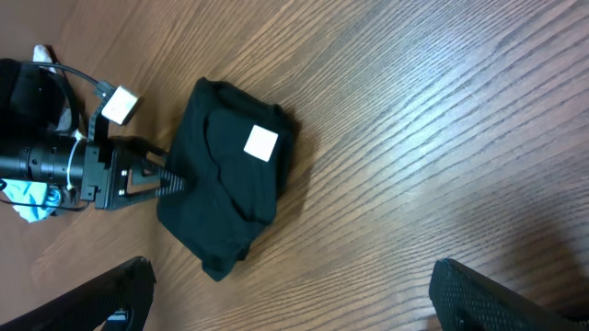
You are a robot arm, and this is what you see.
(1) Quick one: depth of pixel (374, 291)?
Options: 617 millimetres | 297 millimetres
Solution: 297 millimetres
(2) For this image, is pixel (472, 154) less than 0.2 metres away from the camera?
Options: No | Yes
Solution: No
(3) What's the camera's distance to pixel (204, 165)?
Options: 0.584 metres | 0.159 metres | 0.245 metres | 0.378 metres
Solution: 0.378 metres
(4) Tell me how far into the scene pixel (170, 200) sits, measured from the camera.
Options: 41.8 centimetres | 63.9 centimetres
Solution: 41.8 centimetres
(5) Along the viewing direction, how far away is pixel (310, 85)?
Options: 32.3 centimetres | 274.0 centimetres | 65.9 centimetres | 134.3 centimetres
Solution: 32.3 centimetres
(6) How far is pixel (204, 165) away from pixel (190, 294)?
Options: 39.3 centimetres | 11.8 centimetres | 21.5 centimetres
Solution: 21.5 centimetres
